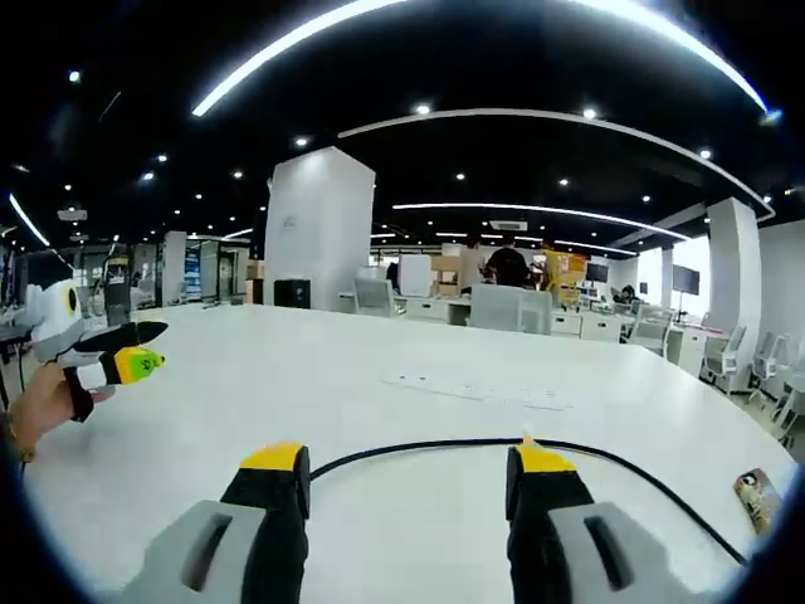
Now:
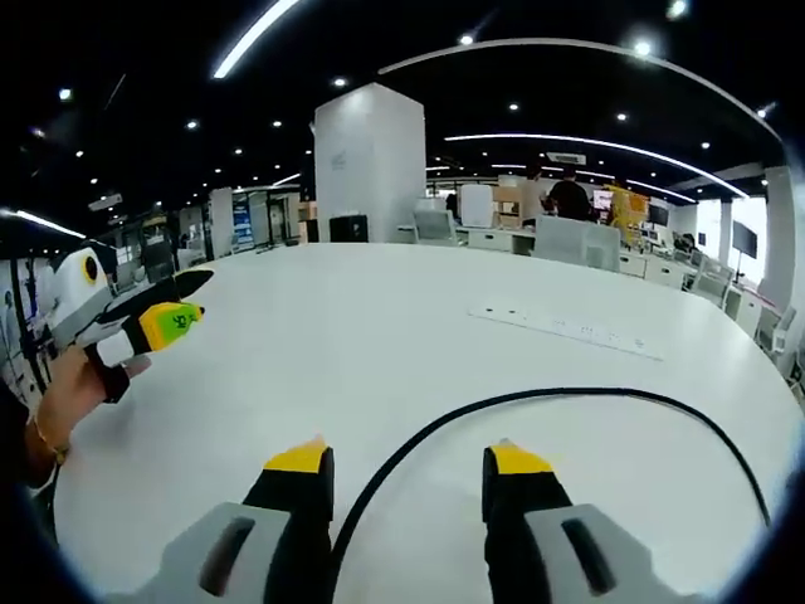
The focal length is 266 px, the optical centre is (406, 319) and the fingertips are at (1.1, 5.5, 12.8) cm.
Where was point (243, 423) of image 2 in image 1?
[193, 454]
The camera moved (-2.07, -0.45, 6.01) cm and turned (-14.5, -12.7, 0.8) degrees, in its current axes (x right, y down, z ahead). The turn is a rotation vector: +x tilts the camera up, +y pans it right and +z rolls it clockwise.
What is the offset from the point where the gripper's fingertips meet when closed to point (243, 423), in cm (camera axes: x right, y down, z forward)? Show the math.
In image 1: (193, 454)
Lens distortion: too large to triangulate
Depth ≈ 17.4 cm
Right of the camera ≈ -13.2 cm
Down from the camera ≈ 8.4 cm
Offset = (right, down, depth) - fingertips = (-13.2, 8.4, 17.4) - (1.1, 5.5, 12.8) = (-14.3, 2.9, 4.6) cm
Between the fingers? no
